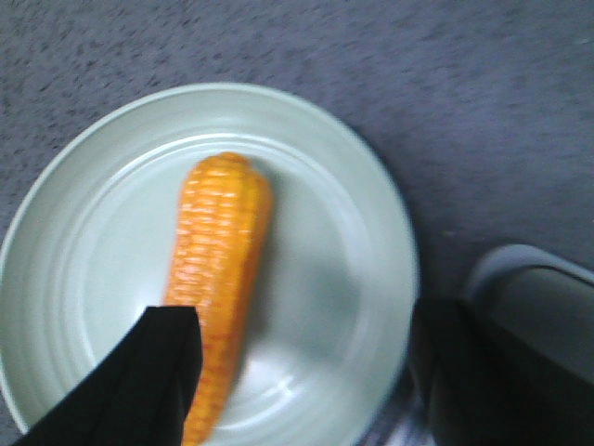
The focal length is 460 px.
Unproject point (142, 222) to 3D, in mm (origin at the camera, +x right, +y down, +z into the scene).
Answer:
(-78, 5, 236)

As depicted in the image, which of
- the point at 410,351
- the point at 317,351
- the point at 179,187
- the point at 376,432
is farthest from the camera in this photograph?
the point at 179,187

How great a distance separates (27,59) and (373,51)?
0.19m

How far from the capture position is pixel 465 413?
0.07 metres

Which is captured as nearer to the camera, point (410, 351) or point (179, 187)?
point (410, 351)

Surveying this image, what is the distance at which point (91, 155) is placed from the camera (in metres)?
0.24

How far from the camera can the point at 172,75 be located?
247 mm

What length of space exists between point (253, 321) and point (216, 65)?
136mm

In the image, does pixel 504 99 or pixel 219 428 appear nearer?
pixel 219 428

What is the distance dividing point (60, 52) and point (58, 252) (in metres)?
0.11

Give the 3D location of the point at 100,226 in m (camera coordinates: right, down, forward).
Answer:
(-0.100, 0.007, 0.237)

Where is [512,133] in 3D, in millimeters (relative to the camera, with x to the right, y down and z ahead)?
(113, -41, 239)

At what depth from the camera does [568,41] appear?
0.25 m

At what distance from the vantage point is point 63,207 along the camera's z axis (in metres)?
0.24

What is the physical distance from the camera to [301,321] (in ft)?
0.72

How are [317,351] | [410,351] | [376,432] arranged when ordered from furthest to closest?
[317,351], [376,432], [410,351]

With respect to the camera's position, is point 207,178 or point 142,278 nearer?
point 207,178

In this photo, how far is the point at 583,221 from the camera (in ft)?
0.73

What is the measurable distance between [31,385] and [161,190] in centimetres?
11.0

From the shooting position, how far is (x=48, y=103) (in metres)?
0.25

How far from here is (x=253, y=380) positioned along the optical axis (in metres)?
0.22

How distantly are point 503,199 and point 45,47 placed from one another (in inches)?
10.05

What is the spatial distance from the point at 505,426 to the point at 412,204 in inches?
6.60
